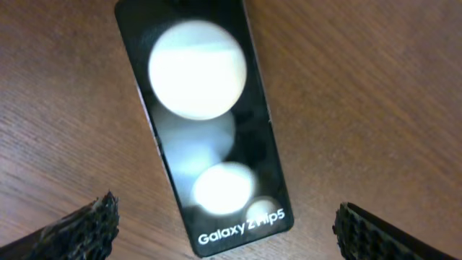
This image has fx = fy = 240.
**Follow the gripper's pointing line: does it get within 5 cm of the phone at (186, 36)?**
no

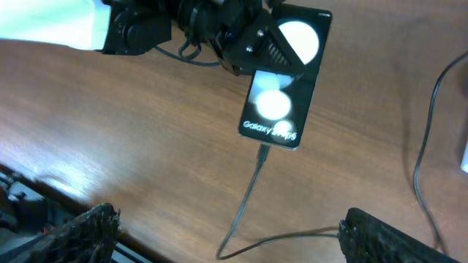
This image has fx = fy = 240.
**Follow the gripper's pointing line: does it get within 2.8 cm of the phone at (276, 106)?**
no

